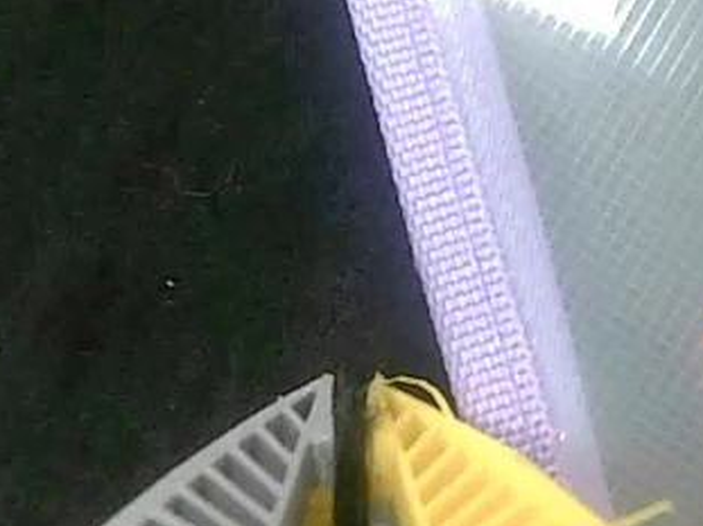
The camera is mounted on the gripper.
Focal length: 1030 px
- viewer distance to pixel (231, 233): 15.1cm
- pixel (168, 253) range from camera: 15.1cm
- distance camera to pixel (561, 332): 13.8cm
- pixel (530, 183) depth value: 14.2cm
